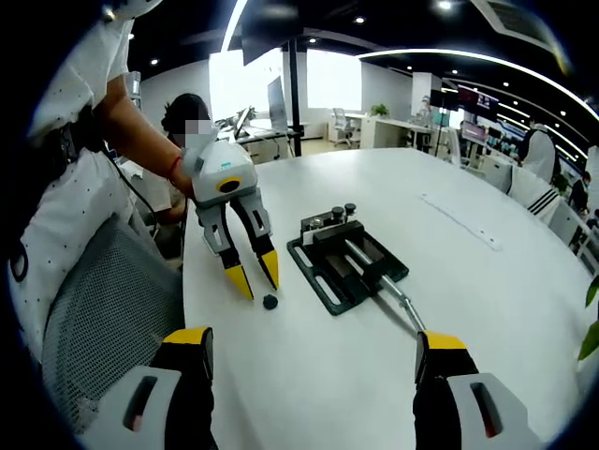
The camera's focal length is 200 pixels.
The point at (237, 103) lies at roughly eleven feet from the camera.
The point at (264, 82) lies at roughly eleven feet from the camera.
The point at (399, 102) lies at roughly fourteen feet from the camera.
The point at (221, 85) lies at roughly ten feet from the camera.
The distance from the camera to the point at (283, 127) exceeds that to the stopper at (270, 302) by two feet.
